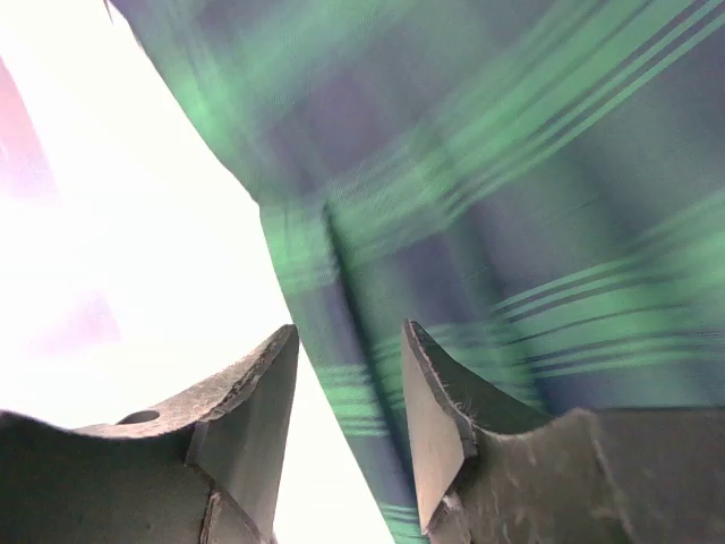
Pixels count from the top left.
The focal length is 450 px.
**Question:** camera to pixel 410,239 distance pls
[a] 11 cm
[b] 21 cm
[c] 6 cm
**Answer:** [b]

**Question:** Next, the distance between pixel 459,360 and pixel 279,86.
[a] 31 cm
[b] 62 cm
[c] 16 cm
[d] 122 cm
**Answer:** [c]

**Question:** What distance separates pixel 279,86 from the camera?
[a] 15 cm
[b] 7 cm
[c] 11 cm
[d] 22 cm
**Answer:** [d]

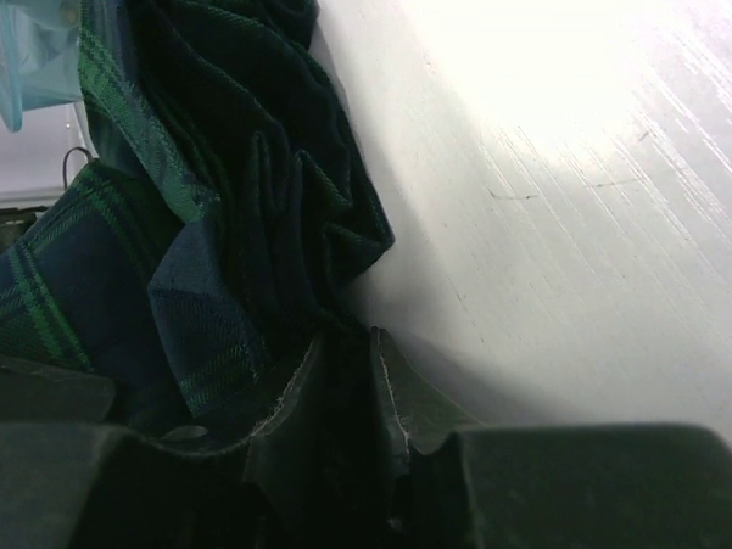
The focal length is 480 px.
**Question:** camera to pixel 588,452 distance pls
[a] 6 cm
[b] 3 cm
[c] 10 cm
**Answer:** [b]

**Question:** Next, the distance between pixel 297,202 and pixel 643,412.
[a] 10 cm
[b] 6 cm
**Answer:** [a]

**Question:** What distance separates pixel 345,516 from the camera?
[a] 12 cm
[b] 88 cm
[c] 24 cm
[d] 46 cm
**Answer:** [a]

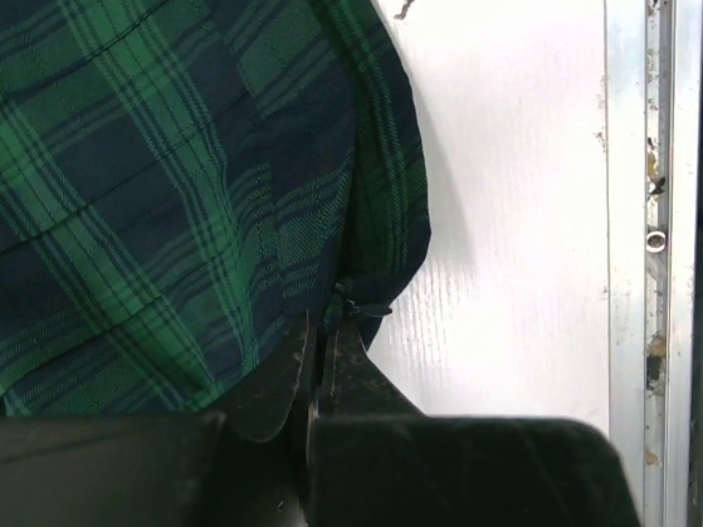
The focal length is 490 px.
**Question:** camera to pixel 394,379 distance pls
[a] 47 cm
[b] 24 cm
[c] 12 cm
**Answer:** [b]

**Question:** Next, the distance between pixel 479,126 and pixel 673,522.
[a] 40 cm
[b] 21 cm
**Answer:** [b]

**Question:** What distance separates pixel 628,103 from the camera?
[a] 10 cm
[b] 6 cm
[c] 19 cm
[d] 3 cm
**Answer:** [c]

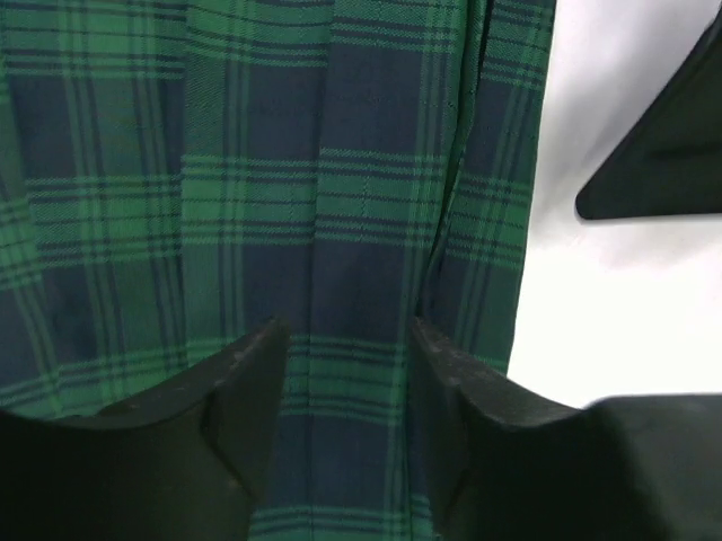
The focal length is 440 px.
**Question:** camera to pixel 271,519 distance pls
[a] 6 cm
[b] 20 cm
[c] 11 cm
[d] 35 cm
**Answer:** [b]

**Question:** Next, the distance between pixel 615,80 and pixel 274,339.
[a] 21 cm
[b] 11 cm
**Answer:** [a]

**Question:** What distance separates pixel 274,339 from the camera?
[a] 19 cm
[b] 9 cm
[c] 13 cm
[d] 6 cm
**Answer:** [c]

